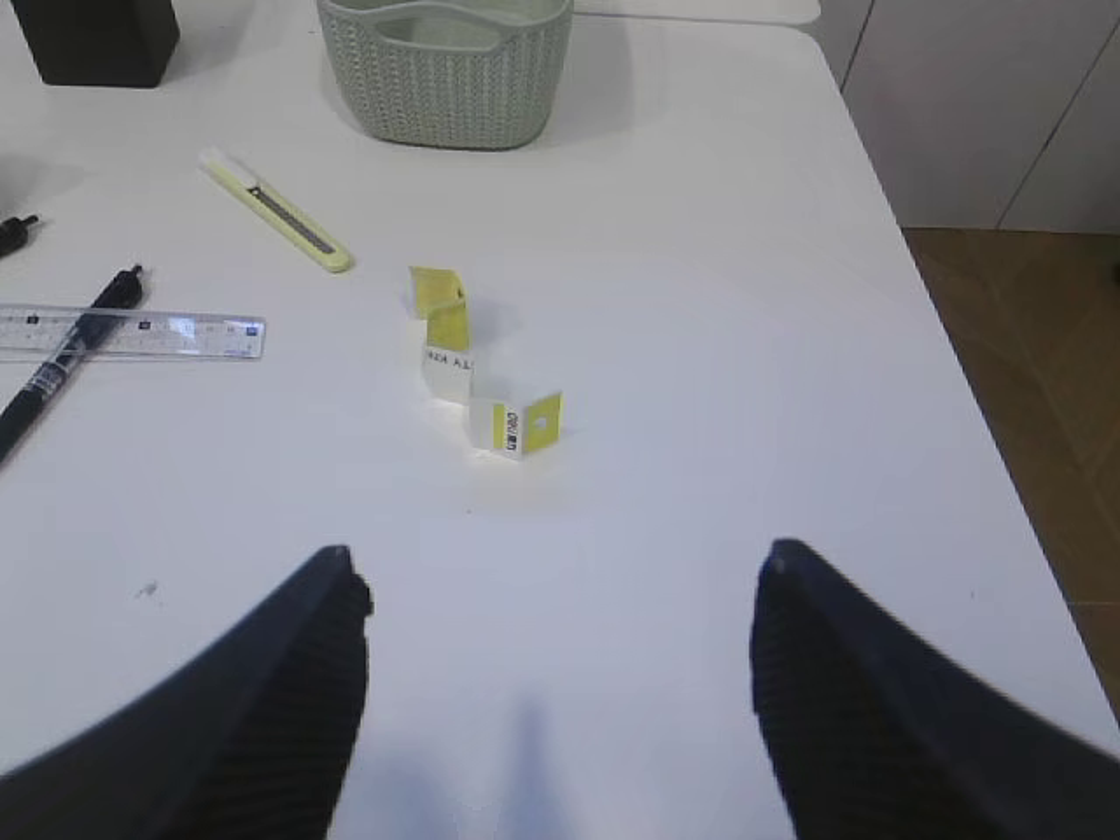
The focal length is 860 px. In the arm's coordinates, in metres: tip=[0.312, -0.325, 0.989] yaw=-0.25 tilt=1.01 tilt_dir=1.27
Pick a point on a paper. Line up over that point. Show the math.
Paper: pixel (448, 371)
Where the gripper would land: (495, 810)
Offset right in the picture ≈ -0.026 m
Offset up in the picture ≈ 0.187 m
Picture right, in the arm's axes = (cos(yaw), sin(yaw)) = (cos(-0.25), sin(-0.25)) = (0.969, -0.247)
Picture up, in the arm's axes = (-sin(yaw), cos(yaw)) = (0.247, 0.969)
Move = offset right × picture right + offset up × picture up = -0.026 × (0.969, -0.247) + 0.187 × (0.247, 0.969) = (0.021, 0.188) m
Goal = tip + move = (0.312, -0.325) + (0.021, 0.188) = (0.333, -0.137) m
Length of the move = √(0.021² + 0.188²) = 0.189 m
Lined up to begin with (within 0.02 m)? 0.189 ≥ 0.02, so no
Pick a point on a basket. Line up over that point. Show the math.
Basket: pixel (447, 72)
Where the gripper would land: (495, 810)
Offset right in the picture ≈ -0.037 m
Offset up in the picture ≈ 0.387 m
Picture right, in the arm's axes = (cos(yaw), sin(yaw)) = (cos(-0.25), sin(-0.25)) = (0.969, -0.247)
Picture up, in the arm's axes = (-sin(yaw), cos(yaw)) = (0.247, 0.969)
Move = offset right × picture right + offset up × picture up = -0.037 × (0.969, -0.247) + 0.387 × (0.247, 0.969) = (0.060, 0.384) m
Goal = tip + move = (0.312, -0.325) + (0.060, 0.384) = (0.372, 0.059) m
Length of the move = √(0.060² + 0.384²) = 0.389 m
Lined up to begin with (within 0.02 m)? 0.389 ≥ 0.02, so no
